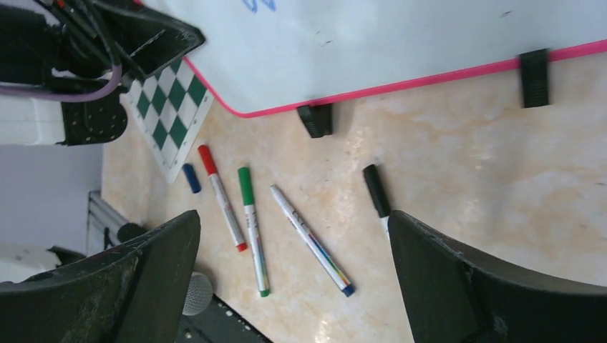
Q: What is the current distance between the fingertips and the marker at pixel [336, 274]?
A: roughly 14.4 cm
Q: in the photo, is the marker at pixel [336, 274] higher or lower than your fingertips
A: lower
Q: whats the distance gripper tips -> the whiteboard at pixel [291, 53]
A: roughly 13.2 cm
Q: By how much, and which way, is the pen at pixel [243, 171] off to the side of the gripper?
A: left 6.2 cm
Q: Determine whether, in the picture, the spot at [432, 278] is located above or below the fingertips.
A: below
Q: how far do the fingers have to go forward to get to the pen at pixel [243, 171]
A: roughly 14.1 cm
